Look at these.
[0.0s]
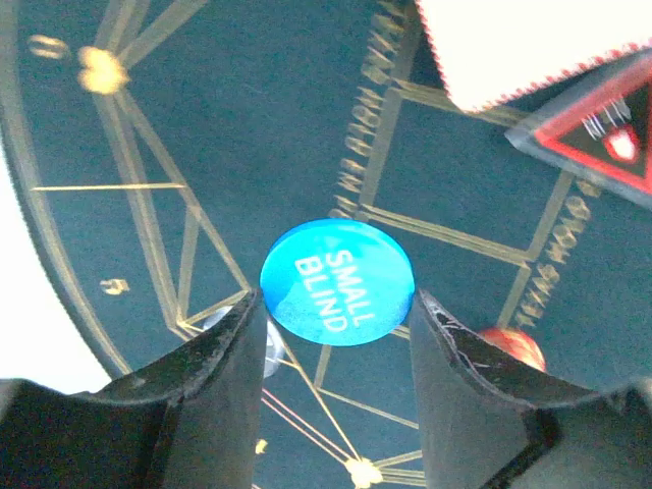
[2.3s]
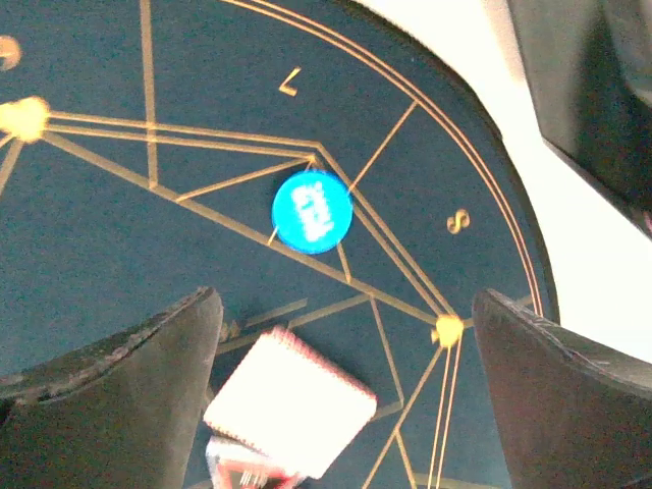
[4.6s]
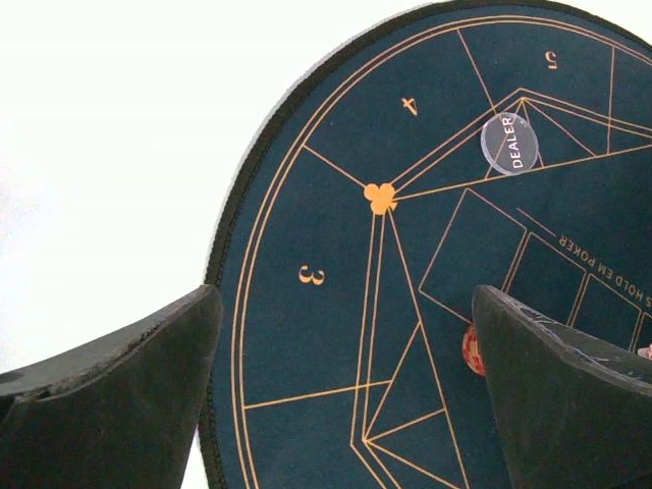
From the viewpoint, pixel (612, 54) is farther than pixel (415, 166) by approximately 72 mm.
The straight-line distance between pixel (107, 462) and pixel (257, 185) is 213 mm.
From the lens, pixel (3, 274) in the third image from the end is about 341 mm away.
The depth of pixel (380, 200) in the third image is 302 mm.
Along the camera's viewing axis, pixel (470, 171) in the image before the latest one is 295 mm out.
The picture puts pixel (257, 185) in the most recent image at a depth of 282 mm.
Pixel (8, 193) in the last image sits 248 mm from the camera.
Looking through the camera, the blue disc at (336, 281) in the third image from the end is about 135 mm away.
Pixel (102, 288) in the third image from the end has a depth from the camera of 310 mm.
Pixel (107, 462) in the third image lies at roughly 84 mm from the camera.
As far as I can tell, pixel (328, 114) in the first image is 222 mm from the camera.
